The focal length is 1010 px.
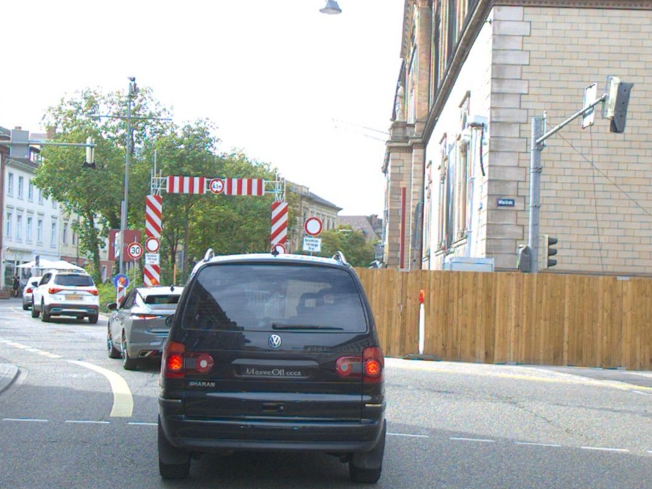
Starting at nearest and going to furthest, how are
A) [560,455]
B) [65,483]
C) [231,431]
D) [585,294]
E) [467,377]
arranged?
[231,431]
[65,483]
[560,455]
[467,377]
[585,294]

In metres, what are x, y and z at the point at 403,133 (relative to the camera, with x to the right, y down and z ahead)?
(4.47, -6.13, 59.14)

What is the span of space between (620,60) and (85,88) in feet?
124

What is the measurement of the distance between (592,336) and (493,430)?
12381mm

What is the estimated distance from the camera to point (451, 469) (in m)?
8.57

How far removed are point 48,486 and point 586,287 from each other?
58.5ft

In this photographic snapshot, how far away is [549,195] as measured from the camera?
28.6 meters

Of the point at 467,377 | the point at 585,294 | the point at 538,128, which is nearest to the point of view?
the point at 467,377

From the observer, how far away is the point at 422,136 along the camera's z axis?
57342mm

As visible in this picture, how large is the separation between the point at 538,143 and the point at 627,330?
572 cm

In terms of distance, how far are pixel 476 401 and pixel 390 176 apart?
4487 cm

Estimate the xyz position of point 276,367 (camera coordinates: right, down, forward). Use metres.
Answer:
(-0.35, 0.82, 7.01)

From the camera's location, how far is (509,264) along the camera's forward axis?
28471mm

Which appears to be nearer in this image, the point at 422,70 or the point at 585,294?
the point at 585,294

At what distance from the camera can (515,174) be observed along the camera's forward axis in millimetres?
28584

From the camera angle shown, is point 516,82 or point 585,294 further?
point 516,82

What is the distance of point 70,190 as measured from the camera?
174ft

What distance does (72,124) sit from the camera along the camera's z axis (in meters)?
58.8

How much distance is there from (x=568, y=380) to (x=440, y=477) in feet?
35.2

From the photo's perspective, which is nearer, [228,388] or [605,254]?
[228,388]

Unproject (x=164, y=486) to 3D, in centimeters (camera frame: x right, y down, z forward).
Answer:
(-122, 174, 748)

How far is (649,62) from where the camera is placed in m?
28.8

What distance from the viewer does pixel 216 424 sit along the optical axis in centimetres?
691
